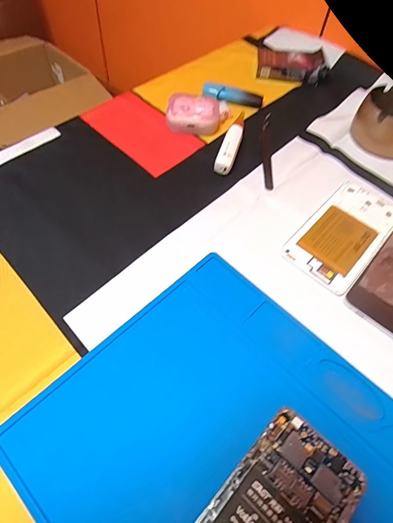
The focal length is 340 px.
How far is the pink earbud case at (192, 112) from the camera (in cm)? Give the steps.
Opposite edges: (165, 114), (220, 114)
Real size across the view ≈ 7.0 cm
Size in pixels = 220 - 165 = 55 px
Depth = focal length × real size / size in pixels = 340 × 7.0 / 55 = 43.3 cm
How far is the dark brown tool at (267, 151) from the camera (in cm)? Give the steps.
Opposite edges: (265, 116), (267, 190)
Real size across the view ≈ 8.9 cm
Size in pixels = √((267 - 265)² + (190 - 116)²) = 74 px
Depth = focal length × real size / size in pixels = 340 × 8.9 / 74 = 40.9 cm
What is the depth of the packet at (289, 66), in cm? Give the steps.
Opposite edges: (257, 65), (329, 68)
Real size across the view ≈ 11.0 cm
Size in pixels = √((329 - 257)² + (68 - 65)²) = 72 px
Depth = focal length × real size / size in pixels = 340 × 11.0 / 72 = 51.9 cm
